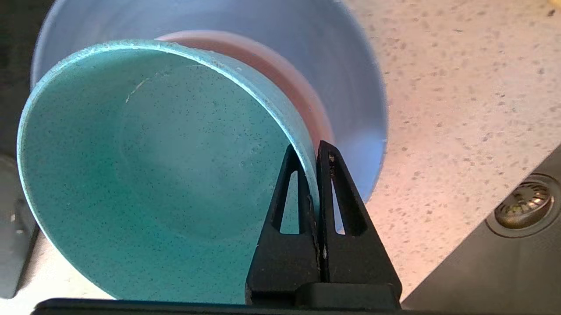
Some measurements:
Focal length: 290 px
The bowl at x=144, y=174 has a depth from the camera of 0.182m.
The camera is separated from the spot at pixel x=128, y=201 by 0.180m.
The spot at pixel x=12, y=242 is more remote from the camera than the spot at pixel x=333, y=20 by 0.059m.
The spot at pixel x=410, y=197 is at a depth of 0.208m.
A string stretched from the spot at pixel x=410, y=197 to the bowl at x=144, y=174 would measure 0.186m.
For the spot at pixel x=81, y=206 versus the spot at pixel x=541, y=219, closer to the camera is the spot at pixel x=81, y=206.
